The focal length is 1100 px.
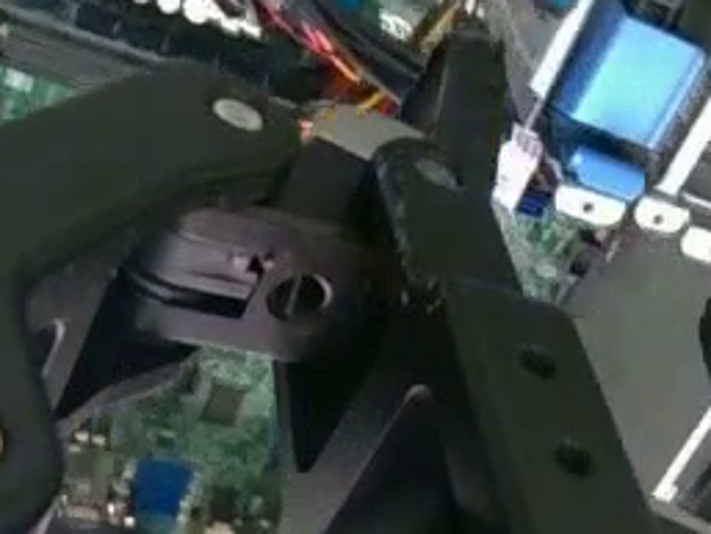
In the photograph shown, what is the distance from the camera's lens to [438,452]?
85mm

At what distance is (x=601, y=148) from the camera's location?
25.4 cm

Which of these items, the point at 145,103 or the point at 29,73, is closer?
the point at 145,103

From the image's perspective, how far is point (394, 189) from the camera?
10.7 centimetres

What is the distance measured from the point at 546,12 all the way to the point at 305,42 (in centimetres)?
9.2

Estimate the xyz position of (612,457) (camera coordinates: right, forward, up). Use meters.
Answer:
(0.019, 0.079, -0.014)

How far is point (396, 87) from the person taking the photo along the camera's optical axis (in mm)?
313

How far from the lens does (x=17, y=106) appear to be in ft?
1.285

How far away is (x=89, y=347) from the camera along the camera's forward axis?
0.331 feet

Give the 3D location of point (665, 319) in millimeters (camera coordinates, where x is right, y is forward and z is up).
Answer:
(101, 347, -17)

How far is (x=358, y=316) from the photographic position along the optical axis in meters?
0.108

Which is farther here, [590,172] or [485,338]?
[590,172]

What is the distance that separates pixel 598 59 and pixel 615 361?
16.4 centimetres

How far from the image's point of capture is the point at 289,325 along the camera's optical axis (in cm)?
10.7

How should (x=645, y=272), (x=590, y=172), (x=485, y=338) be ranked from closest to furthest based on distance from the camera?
(x=485, y=338) < (x=590, y=172) < (x=645, y=272)

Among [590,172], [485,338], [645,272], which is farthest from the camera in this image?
[645,272]

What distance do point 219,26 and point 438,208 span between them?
271mm

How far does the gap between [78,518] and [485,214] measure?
36.7cm

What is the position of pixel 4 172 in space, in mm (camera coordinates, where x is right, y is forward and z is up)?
(-26, 88, 7)

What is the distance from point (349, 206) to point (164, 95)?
2.1 cm

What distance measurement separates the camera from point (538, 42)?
0.836 ft
